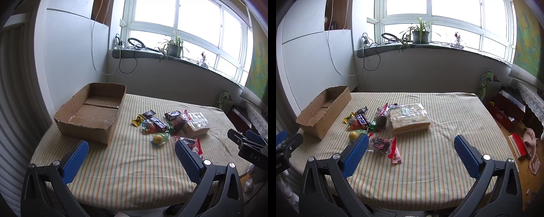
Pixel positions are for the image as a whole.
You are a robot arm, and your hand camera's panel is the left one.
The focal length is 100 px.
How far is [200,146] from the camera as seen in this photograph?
234 mm

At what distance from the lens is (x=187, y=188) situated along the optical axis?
0.15 meters

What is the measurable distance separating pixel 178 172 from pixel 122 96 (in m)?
0.35

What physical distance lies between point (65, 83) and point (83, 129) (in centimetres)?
24.4

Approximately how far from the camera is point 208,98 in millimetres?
810

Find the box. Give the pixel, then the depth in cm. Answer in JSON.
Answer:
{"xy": [88, 116], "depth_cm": 32.2}

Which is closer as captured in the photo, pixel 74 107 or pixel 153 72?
pixel 74 107

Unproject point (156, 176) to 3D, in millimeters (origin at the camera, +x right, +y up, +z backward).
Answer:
(53, -142, -187)

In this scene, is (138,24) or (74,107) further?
(138,24)

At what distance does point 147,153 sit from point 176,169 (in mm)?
86

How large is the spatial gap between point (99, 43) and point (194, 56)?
1439 mm

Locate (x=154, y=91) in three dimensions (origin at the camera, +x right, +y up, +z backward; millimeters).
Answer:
(187, 165, -848)

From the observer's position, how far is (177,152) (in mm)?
96

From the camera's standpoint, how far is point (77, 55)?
0.36m

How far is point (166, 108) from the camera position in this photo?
0.42m

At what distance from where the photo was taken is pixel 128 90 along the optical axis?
86.7 centimetres

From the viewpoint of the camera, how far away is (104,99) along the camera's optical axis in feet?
1.37

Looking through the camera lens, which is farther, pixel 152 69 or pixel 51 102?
pixel 152 69
